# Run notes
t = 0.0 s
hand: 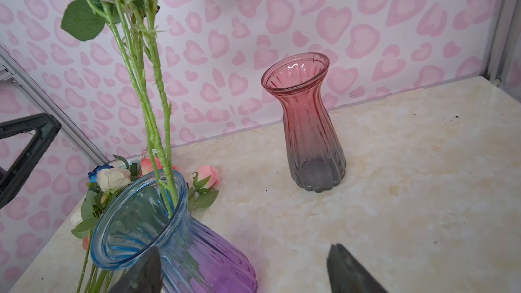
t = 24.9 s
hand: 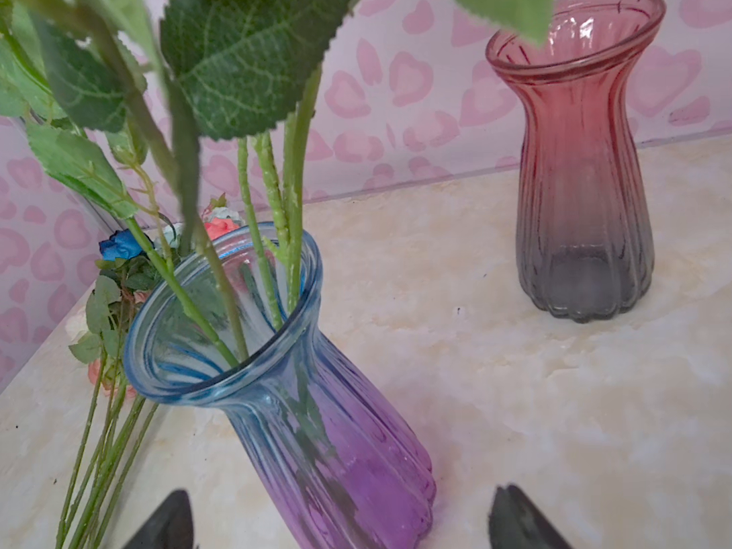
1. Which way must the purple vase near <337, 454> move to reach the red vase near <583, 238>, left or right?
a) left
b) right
b)
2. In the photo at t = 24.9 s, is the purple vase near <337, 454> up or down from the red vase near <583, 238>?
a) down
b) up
a)
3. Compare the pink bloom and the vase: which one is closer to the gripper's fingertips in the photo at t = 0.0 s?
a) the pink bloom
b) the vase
b)
